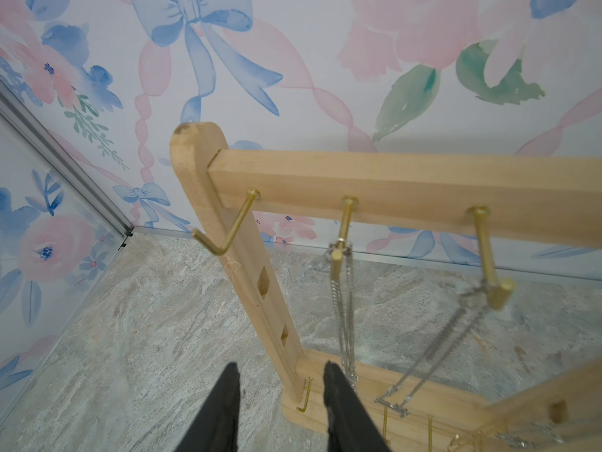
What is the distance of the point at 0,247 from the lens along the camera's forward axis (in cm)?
43.9

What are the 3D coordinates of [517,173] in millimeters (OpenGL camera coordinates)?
(65, 15, -85)

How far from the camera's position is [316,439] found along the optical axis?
0.342 meters

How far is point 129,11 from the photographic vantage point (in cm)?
28.9

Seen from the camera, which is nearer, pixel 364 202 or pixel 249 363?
pixel 364 202

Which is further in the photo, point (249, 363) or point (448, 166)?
point (249, 363)

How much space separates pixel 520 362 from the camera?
36.4 cm

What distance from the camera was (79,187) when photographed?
0.537 metres

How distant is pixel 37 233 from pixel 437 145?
0.705 metres

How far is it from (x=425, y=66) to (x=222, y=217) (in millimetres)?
261

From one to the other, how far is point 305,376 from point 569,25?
1.265 feet

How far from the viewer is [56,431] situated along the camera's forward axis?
0.385 metres

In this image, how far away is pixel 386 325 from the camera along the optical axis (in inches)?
16.32

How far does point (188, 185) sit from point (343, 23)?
23.8 centimetres

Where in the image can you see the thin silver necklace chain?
[341,303]

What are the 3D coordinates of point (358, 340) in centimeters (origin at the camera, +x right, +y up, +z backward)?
(8.5, -16.1, -40.7)

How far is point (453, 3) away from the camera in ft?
0.768

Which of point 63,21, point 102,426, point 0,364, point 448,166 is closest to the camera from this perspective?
point 448,166
